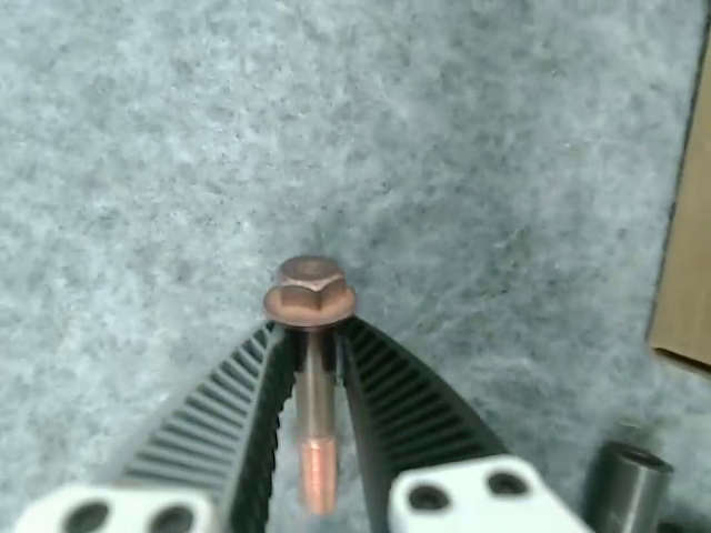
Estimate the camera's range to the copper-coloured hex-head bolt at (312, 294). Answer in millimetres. 111
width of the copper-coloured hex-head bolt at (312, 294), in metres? 0.019
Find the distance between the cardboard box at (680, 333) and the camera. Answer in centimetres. 12.9
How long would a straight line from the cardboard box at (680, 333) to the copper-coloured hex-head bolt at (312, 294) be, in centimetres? 9.5
